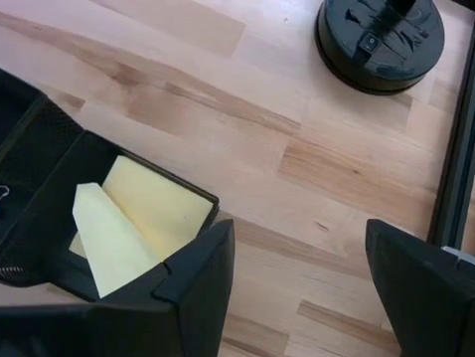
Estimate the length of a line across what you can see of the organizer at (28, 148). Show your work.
Real size ≈ 10.3 cm
Opposite edges: (0, 281), (89, 132)
Apparent size = √((89 − 0)² + (281 − 132)²) = 174 px
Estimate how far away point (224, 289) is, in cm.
8.8
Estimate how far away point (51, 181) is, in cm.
20.4
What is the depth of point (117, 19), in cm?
29.1
